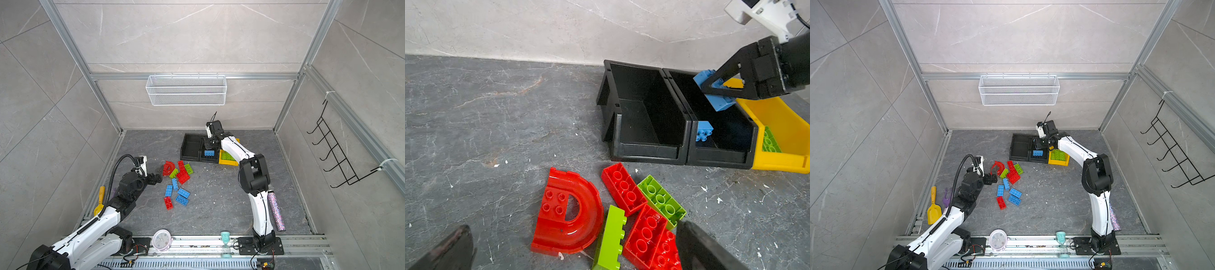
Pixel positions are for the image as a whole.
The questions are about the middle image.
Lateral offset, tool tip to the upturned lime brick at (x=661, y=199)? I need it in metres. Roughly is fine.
0.12 metres to the right or so.
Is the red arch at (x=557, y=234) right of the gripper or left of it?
The red arch at (x=557, y=234)? left.
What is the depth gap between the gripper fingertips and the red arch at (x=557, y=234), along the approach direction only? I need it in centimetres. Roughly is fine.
I'd say 10 centimetres.
